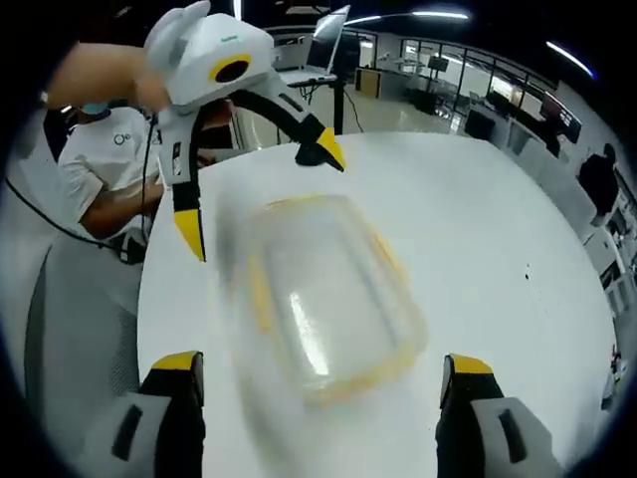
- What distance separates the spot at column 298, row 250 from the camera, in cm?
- The spot at column 298, row 250 sits 26.5 centimetres from the camera.
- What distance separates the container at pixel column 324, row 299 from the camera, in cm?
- The container at pixel column 324, row 299 sits 22.5 centimetres from the camera.
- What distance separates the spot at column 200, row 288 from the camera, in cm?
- The spot at column 200, row 288 sits 23.4 centimetres from the camera.
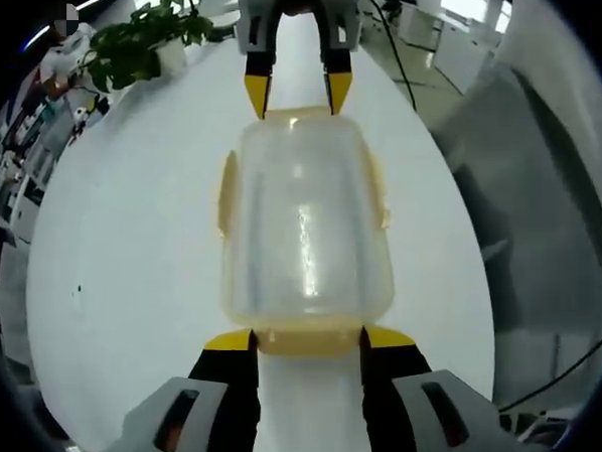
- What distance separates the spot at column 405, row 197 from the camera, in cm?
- The spot at column 405, row 197 sits 22.2 centimetres from the camera.
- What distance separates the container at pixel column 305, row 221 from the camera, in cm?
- The container at pixel column 305, row 221 sits 20.5 centimetres from the camera.
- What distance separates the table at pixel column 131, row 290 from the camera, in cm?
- The table at pixel column 131, row 290 sits 19.5 centimetres from the camera.
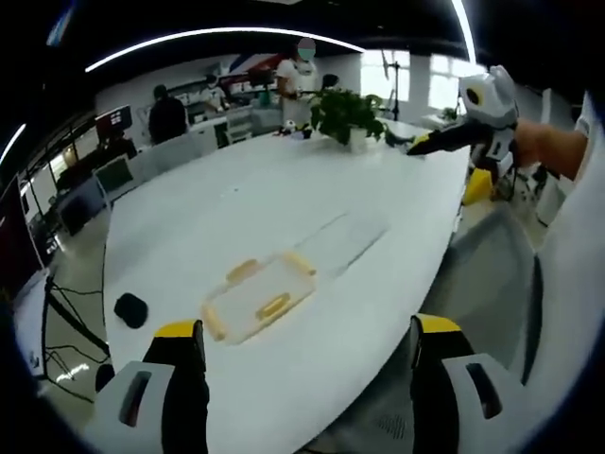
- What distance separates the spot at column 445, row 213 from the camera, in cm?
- The spot at column 445, row 213 sits 47.3 centimetres from the camera.
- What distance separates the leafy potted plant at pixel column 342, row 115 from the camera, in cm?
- The leafy potted plant at pixel column 342, row 115 sits 73.0 centimetres from the camera.
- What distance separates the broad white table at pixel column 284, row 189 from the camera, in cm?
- The broad white table at pixel column 284, row 189 sits 59.3 centimetres from the camera.
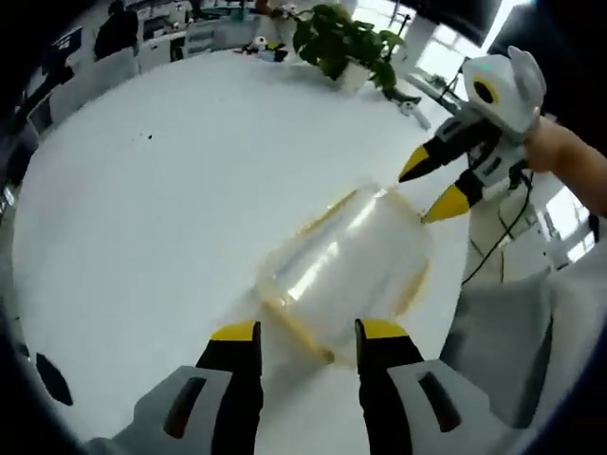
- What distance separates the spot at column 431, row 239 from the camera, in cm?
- The spot at column 431, row 239 sits 30.5 centimetres from the camera.
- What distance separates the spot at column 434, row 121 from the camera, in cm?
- The spot at column 434, row 121 sits 73.1 centimetres from the camera.
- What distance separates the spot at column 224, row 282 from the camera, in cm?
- The spot at column 224, row 282 sits 19.1 centimetres from the camera.
